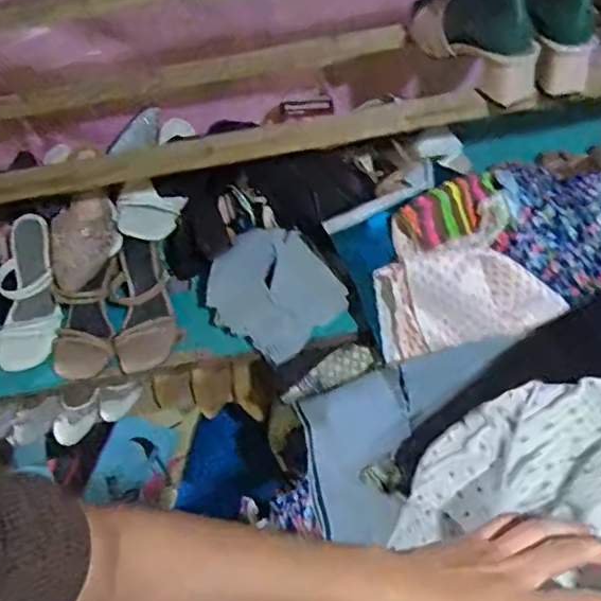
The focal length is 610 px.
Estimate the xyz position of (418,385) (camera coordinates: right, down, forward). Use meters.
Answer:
(0.148, 0.107, 0.778)

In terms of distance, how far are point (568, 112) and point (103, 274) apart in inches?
33.45

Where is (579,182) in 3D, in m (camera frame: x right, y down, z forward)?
(0.368, -0.156, 0.817)

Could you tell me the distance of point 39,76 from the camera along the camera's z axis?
868 mm

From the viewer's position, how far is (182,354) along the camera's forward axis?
0.861 meters

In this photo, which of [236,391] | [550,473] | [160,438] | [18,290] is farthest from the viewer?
[160,438]

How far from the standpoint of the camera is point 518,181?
77.3 centimetres

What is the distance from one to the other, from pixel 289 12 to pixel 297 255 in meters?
0.354

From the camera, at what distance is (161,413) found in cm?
134.0

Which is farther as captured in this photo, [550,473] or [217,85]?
[217,85]

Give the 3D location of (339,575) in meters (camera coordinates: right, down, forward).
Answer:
(0.025, 0.178, 0.399)

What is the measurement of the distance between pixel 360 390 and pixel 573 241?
337 millimetres

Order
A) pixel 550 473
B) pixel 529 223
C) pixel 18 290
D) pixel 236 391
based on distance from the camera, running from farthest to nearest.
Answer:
pixel 236 391
pixel 18 290
pixel 529 223
pixel 550 473

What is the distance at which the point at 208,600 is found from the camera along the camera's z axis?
1.271 feet

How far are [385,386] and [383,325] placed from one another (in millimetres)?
89

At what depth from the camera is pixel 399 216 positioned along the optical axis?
2.357ft

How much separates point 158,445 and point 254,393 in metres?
0.309

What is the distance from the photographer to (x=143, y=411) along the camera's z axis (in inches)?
52.17

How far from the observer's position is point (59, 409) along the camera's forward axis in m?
1.162

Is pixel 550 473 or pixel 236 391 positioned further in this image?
pixel 236 391

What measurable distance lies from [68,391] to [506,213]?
0.853 metres

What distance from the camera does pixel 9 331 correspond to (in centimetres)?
87.6

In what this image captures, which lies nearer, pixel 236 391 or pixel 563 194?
pixel 563 194
